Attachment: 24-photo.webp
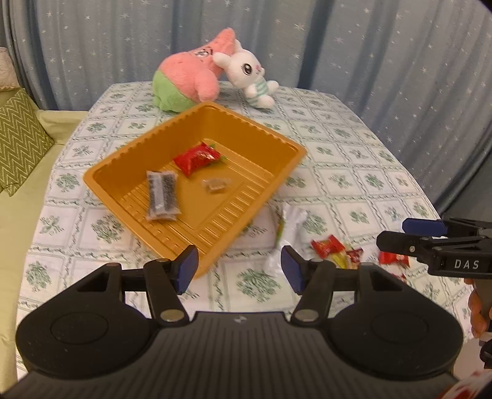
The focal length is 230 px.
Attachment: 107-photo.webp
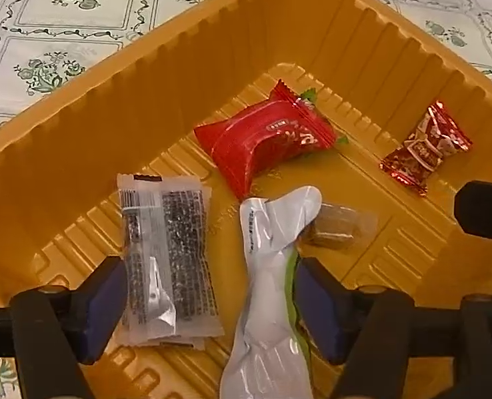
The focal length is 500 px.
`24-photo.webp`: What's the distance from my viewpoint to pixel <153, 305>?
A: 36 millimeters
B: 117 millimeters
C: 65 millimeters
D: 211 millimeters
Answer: C
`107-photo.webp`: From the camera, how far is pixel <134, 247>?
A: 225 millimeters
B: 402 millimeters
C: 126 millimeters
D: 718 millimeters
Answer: A
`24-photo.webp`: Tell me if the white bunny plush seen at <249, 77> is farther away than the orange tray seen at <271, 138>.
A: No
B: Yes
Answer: B
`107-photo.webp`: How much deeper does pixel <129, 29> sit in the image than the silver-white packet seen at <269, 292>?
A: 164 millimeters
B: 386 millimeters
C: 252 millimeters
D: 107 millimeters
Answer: D
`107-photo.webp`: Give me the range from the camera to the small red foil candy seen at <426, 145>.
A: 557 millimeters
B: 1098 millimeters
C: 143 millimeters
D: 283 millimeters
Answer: D
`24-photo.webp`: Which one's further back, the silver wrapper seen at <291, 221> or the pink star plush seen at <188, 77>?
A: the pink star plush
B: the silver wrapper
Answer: A
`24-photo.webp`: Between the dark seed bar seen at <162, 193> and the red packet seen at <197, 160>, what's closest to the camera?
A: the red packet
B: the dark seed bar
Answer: B
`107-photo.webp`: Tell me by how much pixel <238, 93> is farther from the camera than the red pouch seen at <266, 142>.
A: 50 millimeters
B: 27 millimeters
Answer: A
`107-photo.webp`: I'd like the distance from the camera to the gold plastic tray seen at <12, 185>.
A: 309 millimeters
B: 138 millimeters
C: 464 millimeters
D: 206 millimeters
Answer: D
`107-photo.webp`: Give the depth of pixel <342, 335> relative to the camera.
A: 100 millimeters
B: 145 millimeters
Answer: A
